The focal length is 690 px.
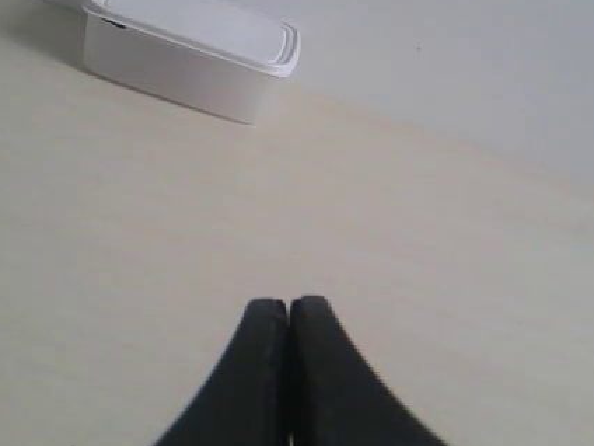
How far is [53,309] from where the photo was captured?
0.37 meters

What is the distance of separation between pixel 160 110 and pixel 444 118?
0.30m

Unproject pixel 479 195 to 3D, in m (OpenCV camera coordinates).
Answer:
(0.168, -0.026, 0.641)

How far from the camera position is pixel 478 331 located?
0.47m

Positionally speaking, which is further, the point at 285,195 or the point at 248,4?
the point at 248,4

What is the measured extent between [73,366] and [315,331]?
0.881 feet

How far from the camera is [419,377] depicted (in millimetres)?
419

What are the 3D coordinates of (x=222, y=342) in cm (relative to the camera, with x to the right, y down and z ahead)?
(-4.1, 6.5, 38.7)

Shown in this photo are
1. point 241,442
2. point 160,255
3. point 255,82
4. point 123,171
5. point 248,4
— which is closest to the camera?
point 241,442

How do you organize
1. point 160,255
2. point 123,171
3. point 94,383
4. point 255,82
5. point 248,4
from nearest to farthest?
1. point 94,383
2. point 160,255
3. point 123,171
4. point 255,82
5. point 248,4

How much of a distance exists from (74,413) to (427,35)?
1.590 feet

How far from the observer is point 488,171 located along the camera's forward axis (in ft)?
2.26

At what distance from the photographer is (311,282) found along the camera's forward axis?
1.496 ft

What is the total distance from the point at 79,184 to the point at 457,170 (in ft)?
1.21

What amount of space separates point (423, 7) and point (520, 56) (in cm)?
10.6

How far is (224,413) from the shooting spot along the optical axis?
0.08 metres

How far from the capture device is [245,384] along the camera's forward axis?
8.9 cm

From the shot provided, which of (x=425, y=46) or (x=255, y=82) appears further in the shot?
(x=425, y=46)

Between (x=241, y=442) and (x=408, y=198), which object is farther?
(x=408, y=198)

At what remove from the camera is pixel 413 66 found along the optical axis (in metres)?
0.68

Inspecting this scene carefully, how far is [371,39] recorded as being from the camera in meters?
0.67

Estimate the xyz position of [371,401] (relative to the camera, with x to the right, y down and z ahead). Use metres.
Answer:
(0.009, 0.021, 0.086)

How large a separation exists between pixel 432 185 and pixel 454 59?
137 millimetres
